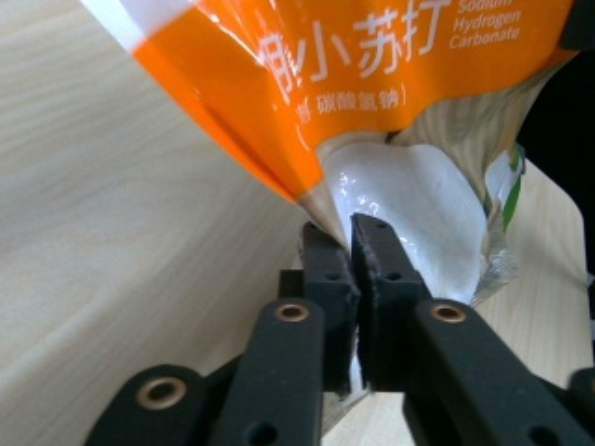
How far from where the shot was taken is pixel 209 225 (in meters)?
0.165

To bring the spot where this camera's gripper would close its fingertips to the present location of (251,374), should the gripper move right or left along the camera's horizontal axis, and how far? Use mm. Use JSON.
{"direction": "left", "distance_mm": 20}

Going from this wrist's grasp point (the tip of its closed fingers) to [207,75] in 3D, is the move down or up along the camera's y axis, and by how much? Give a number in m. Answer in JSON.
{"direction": "up", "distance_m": 0.032}

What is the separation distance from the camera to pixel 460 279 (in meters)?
0.115

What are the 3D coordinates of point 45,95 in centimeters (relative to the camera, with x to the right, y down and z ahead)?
(-10.1, -5.1, 16.2)

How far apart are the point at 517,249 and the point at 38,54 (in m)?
0.293

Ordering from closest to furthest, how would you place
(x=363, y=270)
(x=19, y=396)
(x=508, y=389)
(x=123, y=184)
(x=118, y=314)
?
(x=508, y=389)
(x=363, y=270)
(x=19, y=396)
(x=118, y=314)
(x=123, y=184)

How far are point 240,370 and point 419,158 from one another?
0.080 metres

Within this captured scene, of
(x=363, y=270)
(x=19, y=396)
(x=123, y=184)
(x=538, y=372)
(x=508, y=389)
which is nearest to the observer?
(x=508, y=389)

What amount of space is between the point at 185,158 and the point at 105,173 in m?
0.034

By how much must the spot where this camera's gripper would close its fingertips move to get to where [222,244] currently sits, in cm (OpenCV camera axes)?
(-4.4, 0.2, 5.1)

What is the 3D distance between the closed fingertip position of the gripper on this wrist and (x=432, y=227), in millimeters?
25

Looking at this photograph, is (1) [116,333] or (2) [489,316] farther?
(2) [489,316]

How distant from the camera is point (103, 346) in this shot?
0.406 ft

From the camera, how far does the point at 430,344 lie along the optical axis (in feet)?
0.208

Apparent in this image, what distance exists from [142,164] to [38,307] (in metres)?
0.068

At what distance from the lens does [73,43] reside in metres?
0.184

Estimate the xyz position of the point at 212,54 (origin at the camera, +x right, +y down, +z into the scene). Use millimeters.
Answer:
(-14, -28, 66)

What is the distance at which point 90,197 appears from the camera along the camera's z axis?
5.82 inches

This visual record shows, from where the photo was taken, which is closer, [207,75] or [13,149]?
[207,75]

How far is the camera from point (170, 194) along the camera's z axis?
16.5 centimetres

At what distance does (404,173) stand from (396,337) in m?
0.050

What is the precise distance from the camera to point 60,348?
4.67 inches

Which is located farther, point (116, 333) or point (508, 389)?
point (116, 333)

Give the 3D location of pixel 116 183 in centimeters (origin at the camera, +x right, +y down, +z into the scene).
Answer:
(-7.0, -1.5, 15.6)

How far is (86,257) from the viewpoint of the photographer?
0.136 meters

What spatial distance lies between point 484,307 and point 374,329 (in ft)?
0.552
